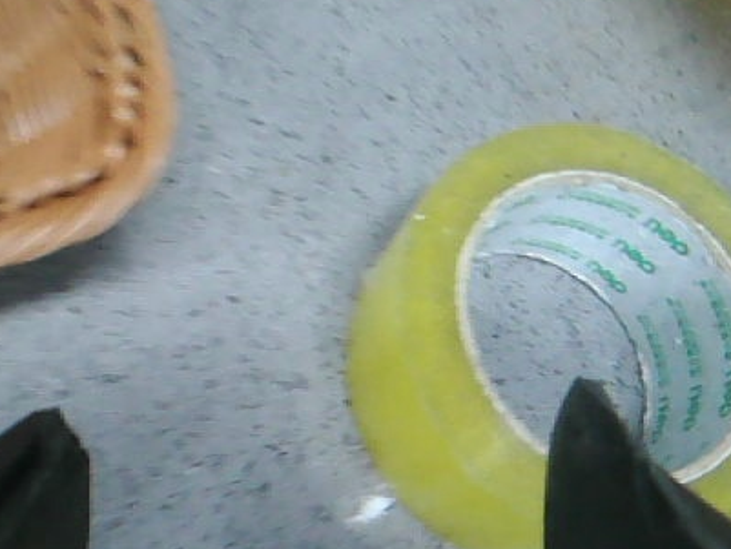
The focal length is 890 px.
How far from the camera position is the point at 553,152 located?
233 millimetres

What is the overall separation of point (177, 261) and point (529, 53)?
5.72 inches

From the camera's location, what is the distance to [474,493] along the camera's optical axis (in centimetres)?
19.7

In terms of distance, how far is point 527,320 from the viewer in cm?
26.9

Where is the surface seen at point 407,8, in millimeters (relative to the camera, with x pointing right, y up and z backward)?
(14, 90, -303)

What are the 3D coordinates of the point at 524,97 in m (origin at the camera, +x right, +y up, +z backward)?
(0.053, 0.059, -0.302)

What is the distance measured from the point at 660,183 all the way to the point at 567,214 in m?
0.026

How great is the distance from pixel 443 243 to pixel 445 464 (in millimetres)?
51

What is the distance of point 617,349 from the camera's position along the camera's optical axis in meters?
0.274

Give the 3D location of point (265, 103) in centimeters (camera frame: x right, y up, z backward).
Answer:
(-3.1, 5.2, -27.2)

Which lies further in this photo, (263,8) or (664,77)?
(664,77)

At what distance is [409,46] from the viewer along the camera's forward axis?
0.297 m

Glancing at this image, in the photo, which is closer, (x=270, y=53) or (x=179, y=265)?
(x=179, y=265)

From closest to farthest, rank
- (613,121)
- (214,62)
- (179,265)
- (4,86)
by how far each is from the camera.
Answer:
(4,86) → (179,265) → (214,62) → (613,121)

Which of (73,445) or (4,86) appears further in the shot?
(4,86)

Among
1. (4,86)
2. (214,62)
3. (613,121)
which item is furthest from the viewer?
(613,121)

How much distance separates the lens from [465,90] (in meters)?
0.296

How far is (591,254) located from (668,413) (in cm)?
5.0

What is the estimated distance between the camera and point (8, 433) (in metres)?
0.098

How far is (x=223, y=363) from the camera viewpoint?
23.7 centimetres

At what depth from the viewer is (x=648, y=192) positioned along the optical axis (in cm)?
23.7

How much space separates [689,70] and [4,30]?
0.233 meters
